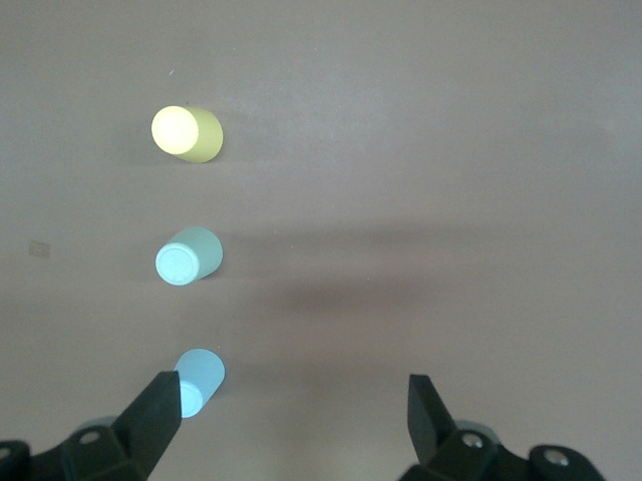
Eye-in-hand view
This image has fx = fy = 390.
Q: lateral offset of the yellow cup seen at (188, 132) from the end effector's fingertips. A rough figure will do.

That's 15 cm to the left.

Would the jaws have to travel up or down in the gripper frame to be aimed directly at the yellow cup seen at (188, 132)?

Shift up.

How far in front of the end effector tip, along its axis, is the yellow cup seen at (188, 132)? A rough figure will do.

Close to 32 cm.

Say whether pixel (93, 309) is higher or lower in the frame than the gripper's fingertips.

Pixel (93, 309) is higher in the frame.

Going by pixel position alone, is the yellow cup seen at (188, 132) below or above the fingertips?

The yellow cup seen at (188, 132) appears above the fingertips in the picture.

